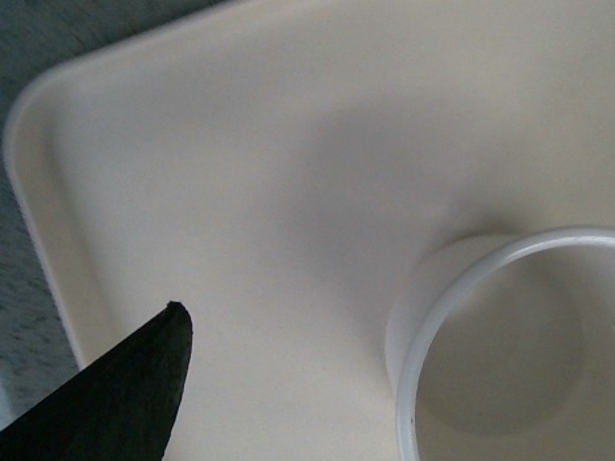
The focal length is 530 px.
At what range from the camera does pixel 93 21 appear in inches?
9.35

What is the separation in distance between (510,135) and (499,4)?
0.193 ft

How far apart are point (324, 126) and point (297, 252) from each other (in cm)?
5.5

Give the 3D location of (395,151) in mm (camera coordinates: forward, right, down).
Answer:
(223, 38, -34)

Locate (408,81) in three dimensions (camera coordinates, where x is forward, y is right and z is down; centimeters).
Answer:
(22.4, 4.4, -6.5)

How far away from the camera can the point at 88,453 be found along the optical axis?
72mm

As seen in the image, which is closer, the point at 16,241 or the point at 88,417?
the point at 88,417

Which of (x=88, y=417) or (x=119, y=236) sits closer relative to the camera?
(x=88, y=417)

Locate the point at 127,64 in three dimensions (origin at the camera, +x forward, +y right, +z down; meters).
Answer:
(0.228, -0.076, -0.071)

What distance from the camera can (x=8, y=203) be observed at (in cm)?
23.5

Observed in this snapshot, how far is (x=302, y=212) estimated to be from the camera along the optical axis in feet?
0.739

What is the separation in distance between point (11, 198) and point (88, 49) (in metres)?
0.072

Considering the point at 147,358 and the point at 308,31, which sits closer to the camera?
the point at 147,358

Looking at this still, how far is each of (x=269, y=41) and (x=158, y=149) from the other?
6.7cm

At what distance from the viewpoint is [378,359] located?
0.219 m

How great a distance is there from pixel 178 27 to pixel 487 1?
0.135 m

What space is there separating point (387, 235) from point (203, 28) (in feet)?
0.387

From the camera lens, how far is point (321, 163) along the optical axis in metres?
0.226

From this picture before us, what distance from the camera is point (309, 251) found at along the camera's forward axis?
0.224 m

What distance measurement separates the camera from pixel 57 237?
0.229m

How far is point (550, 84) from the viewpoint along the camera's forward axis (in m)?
0.219
